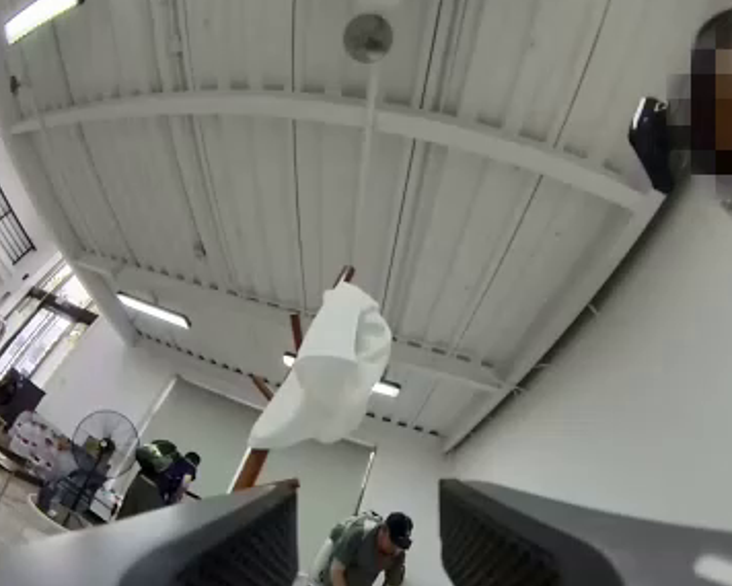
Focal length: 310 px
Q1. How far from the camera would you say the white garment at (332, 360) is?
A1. 0.47m

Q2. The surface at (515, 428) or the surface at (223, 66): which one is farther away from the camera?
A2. the surface at (515, 428)

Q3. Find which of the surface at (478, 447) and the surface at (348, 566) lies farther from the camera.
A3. the surface at (478, 447)

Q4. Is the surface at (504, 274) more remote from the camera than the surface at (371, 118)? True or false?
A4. true

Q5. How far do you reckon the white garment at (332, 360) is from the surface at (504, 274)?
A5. 1.87m

